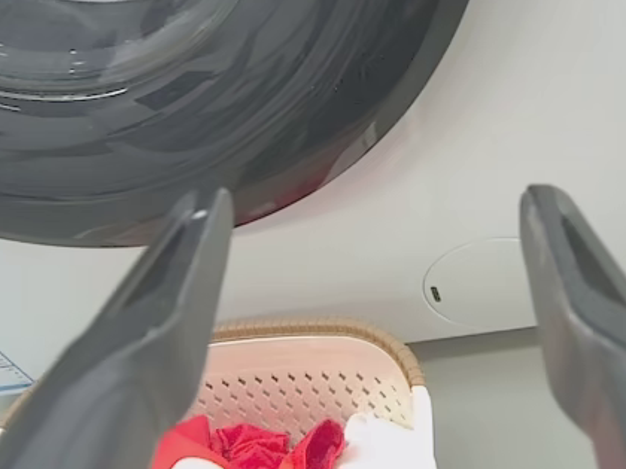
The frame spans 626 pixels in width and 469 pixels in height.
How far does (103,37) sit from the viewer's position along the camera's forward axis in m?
0.440

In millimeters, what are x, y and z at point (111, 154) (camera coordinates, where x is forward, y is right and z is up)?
(455, -119, 49)

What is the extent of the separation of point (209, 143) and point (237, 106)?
30mm

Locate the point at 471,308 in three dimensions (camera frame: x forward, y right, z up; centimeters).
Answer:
(56.1, 12.2, -5.6)

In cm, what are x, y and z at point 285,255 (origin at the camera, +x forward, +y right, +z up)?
(53.2, -1.9, -1.3)

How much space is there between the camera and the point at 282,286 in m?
0.557

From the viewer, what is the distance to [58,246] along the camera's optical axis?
545mm

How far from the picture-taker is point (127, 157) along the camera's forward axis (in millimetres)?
453

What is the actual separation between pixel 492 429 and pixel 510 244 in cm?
15.8

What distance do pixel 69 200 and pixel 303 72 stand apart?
174 mm

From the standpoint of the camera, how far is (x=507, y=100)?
423mm

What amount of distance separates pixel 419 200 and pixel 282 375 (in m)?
0.151

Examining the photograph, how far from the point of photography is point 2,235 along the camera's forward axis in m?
0.495

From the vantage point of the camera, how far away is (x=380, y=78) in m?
0.388

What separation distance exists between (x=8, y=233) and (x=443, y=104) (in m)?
0.285

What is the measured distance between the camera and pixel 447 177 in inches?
18.42

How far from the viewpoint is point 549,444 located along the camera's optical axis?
1.792 feet
